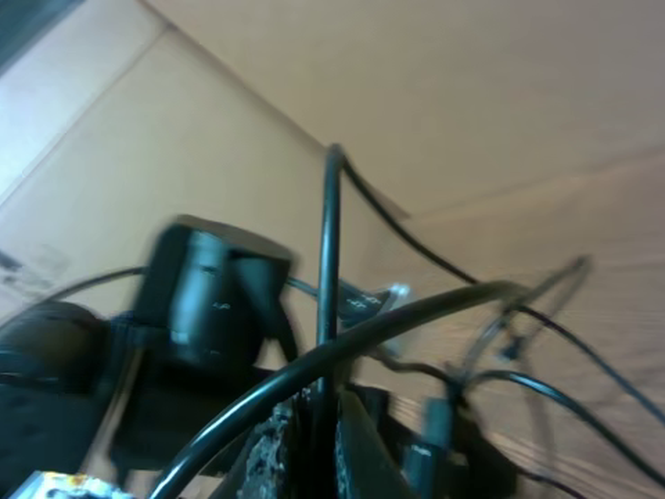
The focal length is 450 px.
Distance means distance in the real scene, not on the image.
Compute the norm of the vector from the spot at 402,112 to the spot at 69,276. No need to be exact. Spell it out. sixty-six centimetres
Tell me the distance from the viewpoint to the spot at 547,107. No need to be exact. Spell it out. fifty-seven centimetres
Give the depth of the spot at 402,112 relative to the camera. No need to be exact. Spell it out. seventy-two centimetres
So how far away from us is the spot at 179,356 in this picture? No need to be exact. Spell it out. twenty-one centimetres
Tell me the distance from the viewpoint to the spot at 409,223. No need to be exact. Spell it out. one hundred two centimetres
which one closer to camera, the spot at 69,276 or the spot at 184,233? the spot at 184,233
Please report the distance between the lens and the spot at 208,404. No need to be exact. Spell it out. twenty-two centimetres
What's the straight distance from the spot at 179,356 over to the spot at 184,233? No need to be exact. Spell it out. six centimetres
